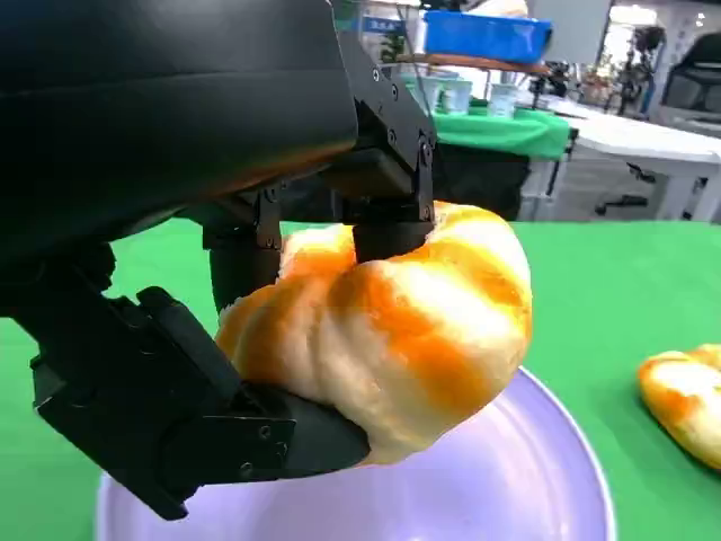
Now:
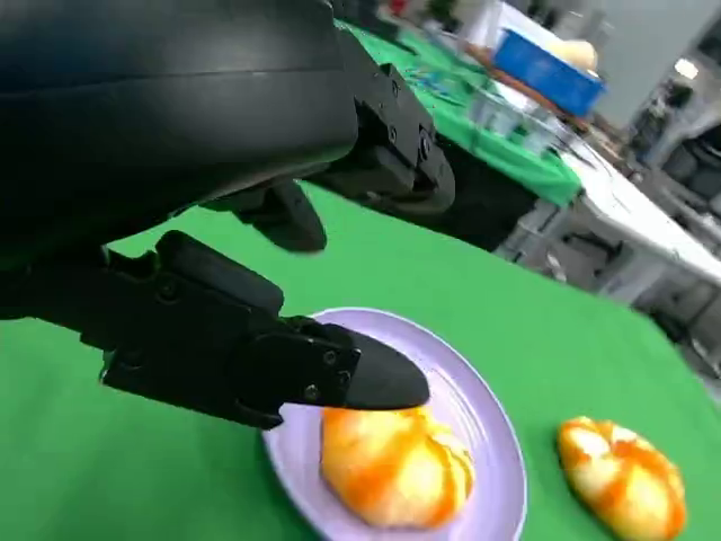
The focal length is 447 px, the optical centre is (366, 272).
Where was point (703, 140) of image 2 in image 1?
[694, 61]
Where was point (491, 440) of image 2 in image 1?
[532, 422]
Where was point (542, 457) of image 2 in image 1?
[627, 424]
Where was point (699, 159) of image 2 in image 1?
[699, 80]
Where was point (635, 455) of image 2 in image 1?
out of view
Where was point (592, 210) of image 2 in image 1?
[595, 148]
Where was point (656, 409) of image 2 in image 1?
out of view
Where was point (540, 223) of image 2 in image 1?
[545, 186]
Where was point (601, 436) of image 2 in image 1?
[701, 365]
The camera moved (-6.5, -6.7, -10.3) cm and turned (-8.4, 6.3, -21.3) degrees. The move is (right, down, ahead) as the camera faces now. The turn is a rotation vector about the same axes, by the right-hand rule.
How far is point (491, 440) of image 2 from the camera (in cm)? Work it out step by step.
Same point in image 1: (532, 422)
Lens distortion: small
With the camera's turn undone = (532, 422) rotated by (8.4, -6.3, 21.3) degrees = (424, 388)
Disparity in x = 424 - 491 = -67 px
Pixels from centre = 424 - 366 = 58 px
Depth = (focal length * move right - pixels from centre * move ahead) / disparity = (447 * (-6.5) - 58 * (-10.3)) / (-67) = (-2905.5 - (-597.4)) / (-67) = -2308.1 / (-67) = 34.4 cm
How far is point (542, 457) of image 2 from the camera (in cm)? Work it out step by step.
Same point in image 1: (627, 424)
Lens distortion: small
With the camera's turn undone = (627, 424) rotated by (8.4, -6.3, 21.3) degrees = (502, 417)
Disparity in x = 502 - 542 = -40 px
Pixels from centre = 502 - 366 = 136 px
Depth = (focal length * move right - pixels from centre * move ahead) / disparity = (447 * (-6.5) - 136 * (-10.3)) / (-40) = (-2905.5 - (-1400.8)) / (-40) = -1504.7 / (-40) = 37.6 cm
